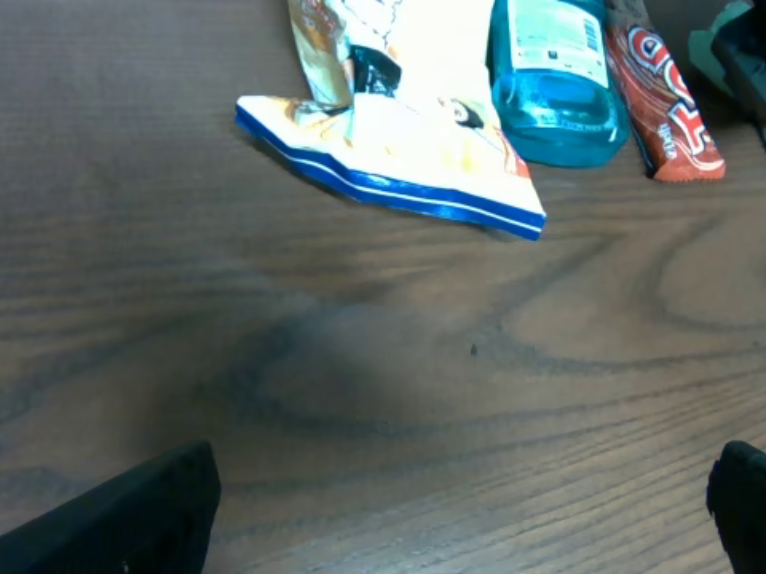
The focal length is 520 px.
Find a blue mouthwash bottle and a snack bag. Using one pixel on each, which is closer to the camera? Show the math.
Blue mouthwash bottle: pixel (559, 104), depth ~ 27.3 cm
Snack bag: pixel (391, 137), depth ~ 19.9 cm
Depths: 19.9 < 27.3
Answer: snack bag
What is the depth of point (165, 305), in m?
0.208
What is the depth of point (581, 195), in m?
0.294
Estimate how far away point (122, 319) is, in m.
0.202
